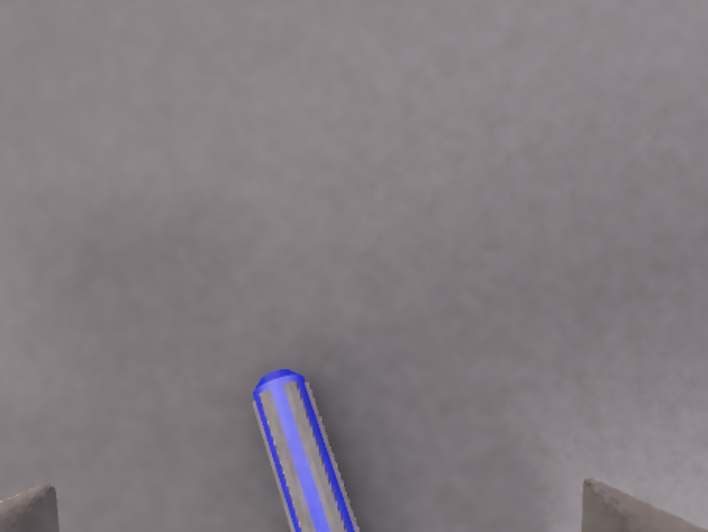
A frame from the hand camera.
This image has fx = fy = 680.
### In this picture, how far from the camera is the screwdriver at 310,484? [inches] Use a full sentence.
From where the picture was taken, the screwdriver at 310,484 is about 6.3 inches away.

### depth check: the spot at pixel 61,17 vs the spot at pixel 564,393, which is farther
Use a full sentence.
As for the spot at pixel 61,17 and the spot at pixel 564,393, the farther away is the spot at pixel 61,17.

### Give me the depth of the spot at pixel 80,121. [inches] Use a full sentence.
The spot at pixel 80,121 has a depth from the camera of 9.2 inches.

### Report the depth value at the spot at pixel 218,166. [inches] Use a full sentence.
The spot at pixel 218,166 appears at a camera distance of 8.5 inches.

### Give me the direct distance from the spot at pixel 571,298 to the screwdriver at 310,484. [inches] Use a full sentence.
The actual distance between the spot at pixel 571,298 and the screwdriver at 310,484 is close to 3.3 inches.

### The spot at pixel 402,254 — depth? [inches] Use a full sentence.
The range from the camera to the spot at pixel 402,254 is 7.6 inches.

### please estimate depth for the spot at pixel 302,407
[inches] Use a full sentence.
The photo places the spot at pixel 302,407 at a depth of 6.7 inches.

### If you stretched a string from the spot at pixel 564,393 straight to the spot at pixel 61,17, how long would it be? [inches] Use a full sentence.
The real-world distance between the spot at pixel 564,393 and the spot at pixel 61,17 is approximately 8.6 inches.

